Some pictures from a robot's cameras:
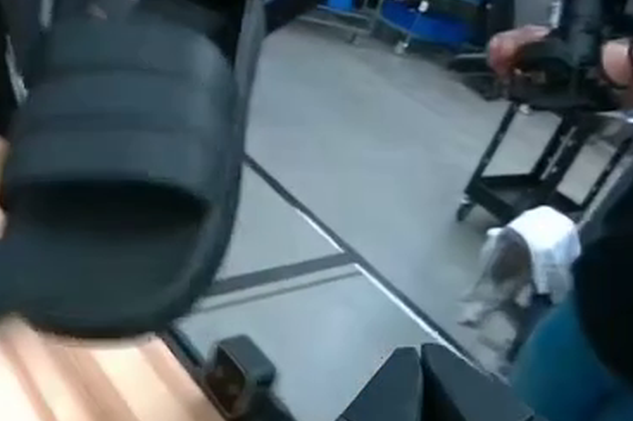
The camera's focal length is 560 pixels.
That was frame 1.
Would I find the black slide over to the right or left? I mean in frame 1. left
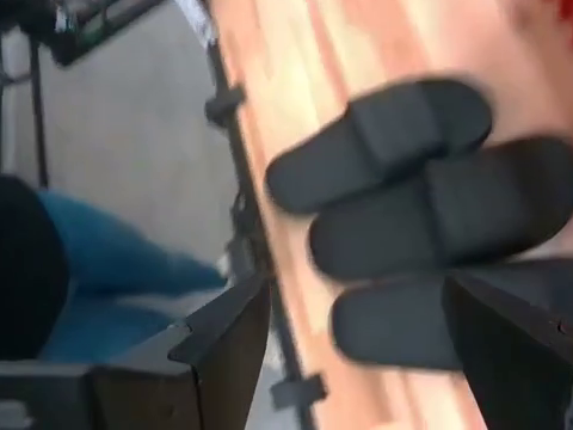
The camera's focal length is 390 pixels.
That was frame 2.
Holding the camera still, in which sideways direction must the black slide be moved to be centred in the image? left
